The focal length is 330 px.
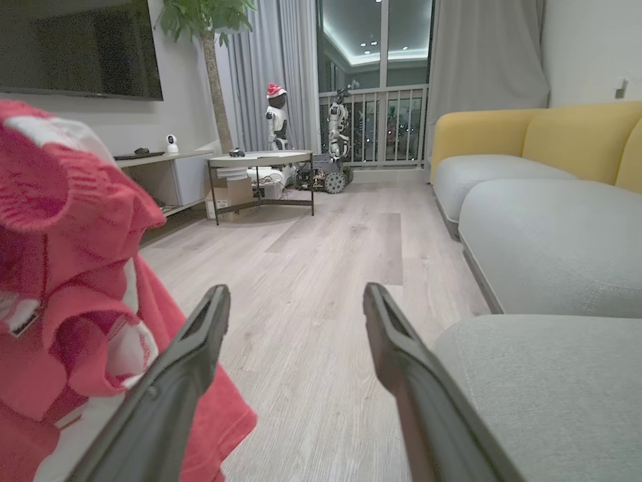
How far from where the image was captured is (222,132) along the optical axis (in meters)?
2.960

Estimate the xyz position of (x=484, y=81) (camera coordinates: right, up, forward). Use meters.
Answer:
(1.517, 1.485, 3.234)

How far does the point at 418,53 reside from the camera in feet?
12.027

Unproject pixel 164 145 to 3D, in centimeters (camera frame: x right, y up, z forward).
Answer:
(-122.5, 74.7, 254.3)

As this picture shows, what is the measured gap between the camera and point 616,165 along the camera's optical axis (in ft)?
4.941

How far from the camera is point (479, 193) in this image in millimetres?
1483

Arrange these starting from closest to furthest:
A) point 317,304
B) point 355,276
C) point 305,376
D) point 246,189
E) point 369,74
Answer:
1. point 305,376
2. point 317,304
3. point 355,276
4. point 246,189
5. point 369,74

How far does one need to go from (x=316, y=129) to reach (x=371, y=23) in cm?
127.1

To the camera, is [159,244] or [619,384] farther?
[159,244]

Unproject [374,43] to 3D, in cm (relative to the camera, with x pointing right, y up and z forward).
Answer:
(58.4, 218.4, 375.2)

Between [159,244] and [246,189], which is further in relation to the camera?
[246,189]

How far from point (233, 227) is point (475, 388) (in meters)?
2.096

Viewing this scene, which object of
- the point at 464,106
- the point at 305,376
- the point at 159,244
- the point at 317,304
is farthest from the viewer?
the point at 464,106

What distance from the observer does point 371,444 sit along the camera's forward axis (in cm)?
69.0

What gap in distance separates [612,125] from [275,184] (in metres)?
2.364

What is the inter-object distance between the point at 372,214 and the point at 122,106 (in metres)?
1.870

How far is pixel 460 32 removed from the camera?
3.258 m

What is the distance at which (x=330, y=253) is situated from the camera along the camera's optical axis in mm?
1749

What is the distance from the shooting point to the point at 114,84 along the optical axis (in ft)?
6.523

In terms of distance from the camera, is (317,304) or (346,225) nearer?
(317,304)

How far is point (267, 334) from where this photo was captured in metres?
1.066

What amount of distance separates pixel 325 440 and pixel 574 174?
1.858m

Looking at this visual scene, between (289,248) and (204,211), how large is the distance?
125.9 cm
